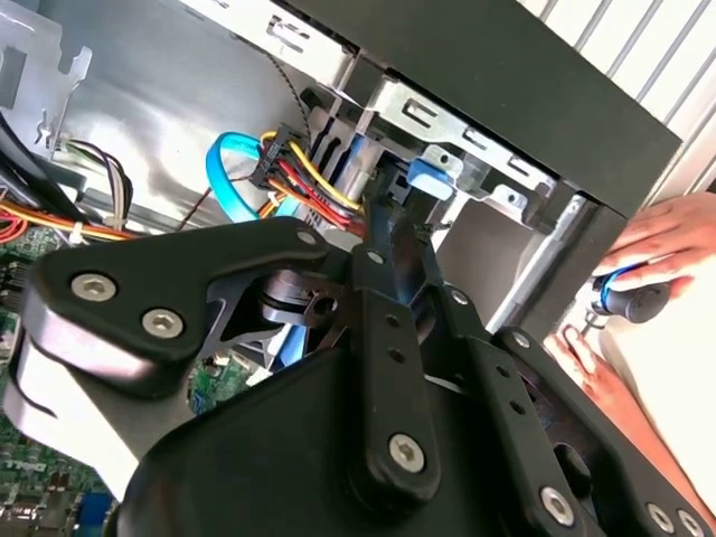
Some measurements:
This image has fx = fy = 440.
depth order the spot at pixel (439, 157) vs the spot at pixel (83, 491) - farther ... spot at pixel (83, 491)
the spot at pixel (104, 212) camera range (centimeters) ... 28.4
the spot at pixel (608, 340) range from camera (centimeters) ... 50.4
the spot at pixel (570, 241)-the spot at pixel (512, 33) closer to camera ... spot at pixel (512, 33)
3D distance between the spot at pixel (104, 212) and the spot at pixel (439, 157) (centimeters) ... 22.8
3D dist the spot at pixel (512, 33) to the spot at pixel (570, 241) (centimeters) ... 8.6
